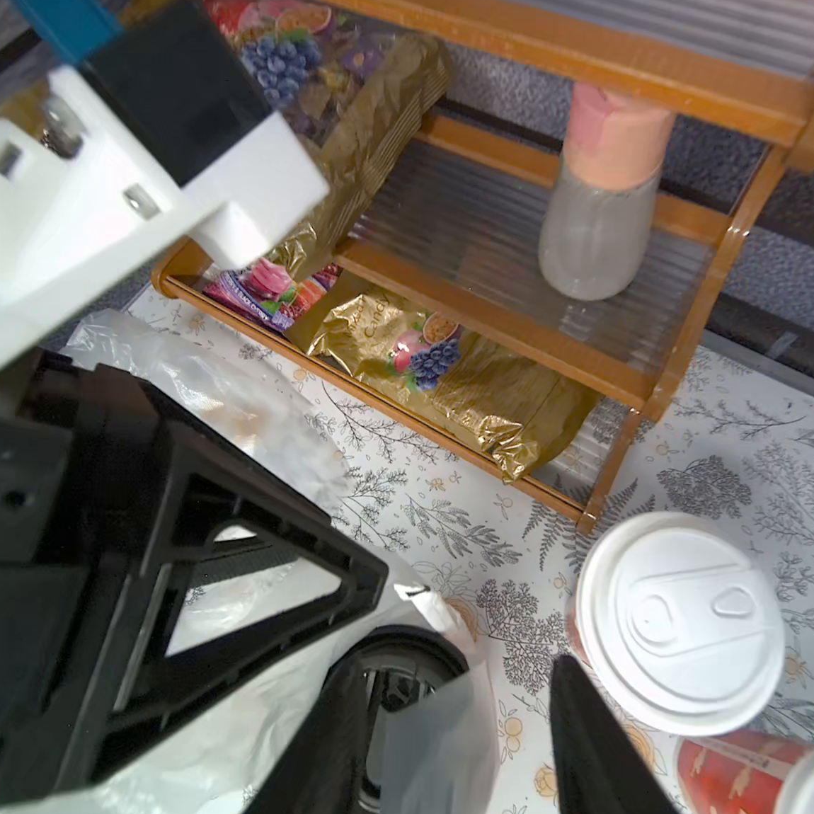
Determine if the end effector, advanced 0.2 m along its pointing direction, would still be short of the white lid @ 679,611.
No
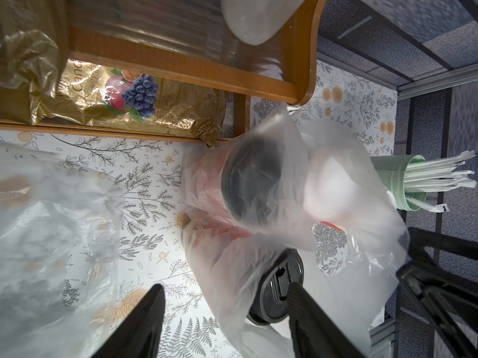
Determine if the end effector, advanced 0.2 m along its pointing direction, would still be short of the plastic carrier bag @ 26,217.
No
